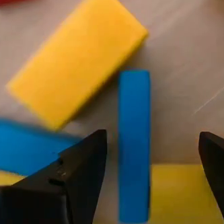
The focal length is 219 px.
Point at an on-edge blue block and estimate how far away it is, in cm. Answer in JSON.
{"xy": [135, 137], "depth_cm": 9.9}
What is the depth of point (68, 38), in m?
0.091
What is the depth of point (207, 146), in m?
0.095
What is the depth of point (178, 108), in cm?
12.3
